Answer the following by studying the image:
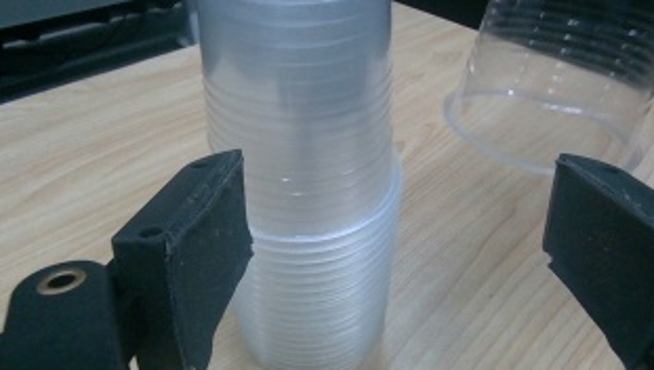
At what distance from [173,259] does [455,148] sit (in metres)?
0.283

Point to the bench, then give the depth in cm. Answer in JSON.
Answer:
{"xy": [38, 177], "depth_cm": 30.7}

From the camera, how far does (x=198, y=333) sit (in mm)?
78

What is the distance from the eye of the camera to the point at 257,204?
0.139 meters

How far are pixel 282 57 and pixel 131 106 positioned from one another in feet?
0.985

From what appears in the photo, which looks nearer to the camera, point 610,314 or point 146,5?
point 610,314

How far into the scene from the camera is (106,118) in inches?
14.16

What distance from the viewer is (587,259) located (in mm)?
86

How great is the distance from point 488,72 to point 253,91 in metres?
0.077

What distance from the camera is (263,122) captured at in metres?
0.124

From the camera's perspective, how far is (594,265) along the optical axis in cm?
8.4

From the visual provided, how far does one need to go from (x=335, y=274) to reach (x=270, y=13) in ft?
0.284

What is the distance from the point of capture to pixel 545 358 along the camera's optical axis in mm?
203

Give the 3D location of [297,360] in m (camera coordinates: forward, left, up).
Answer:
(0.189, 0.012, -0.071)

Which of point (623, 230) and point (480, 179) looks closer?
point (623, 230)

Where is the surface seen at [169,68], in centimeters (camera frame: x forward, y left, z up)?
(42.4, 14.4, 10.7)

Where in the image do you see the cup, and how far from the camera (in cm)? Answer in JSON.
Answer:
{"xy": [570, 43], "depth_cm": 12.6}

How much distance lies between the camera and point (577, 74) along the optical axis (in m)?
0.128

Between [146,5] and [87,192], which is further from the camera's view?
[146,5]
